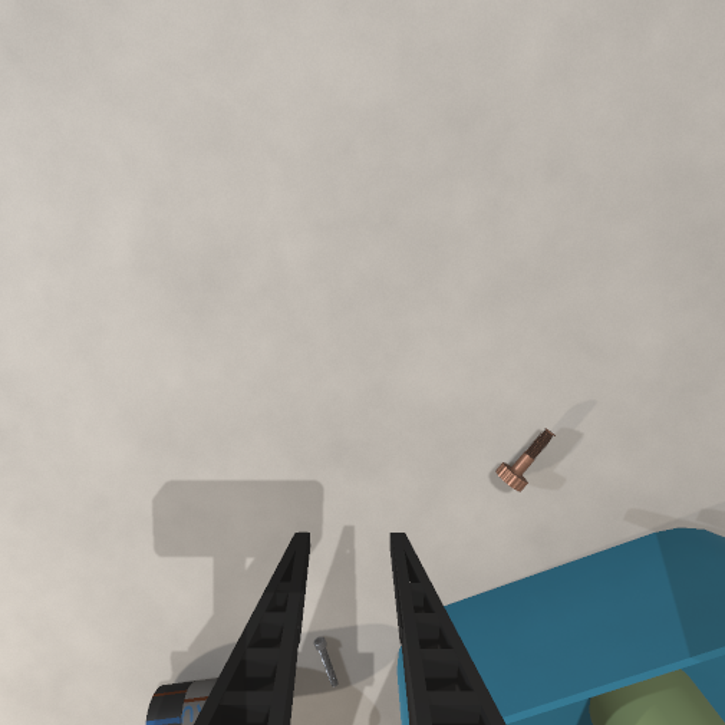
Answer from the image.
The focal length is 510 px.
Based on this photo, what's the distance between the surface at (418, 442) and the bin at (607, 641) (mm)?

Approx. 109mm.

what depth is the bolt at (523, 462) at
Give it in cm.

Approx. 23.6cm.

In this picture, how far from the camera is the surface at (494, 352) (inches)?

Approx. 9.3in.

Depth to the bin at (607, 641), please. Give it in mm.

Approx. 207mm.

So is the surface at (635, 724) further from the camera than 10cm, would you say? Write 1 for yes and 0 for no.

1

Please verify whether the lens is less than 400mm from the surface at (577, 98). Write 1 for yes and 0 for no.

1

